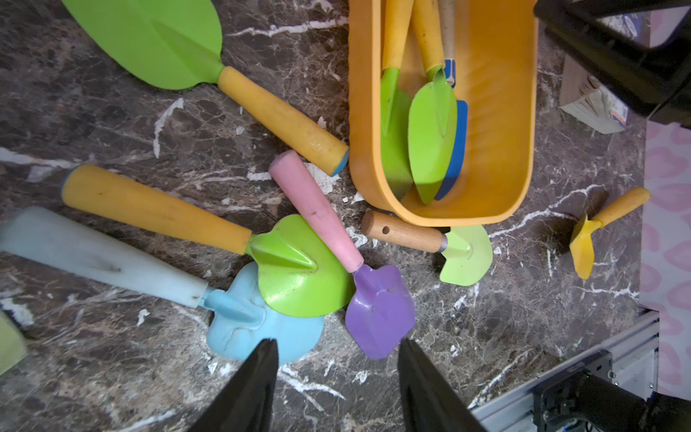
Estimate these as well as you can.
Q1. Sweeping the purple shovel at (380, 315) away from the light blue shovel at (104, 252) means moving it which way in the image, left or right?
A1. Right

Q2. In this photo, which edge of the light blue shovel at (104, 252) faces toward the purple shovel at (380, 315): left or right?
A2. Right

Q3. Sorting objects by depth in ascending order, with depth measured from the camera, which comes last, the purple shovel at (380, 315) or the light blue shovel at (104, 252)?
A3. The purple shovel

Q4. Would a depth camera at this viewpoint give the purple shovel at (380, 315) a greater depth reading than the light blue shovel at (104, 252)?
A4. Yes

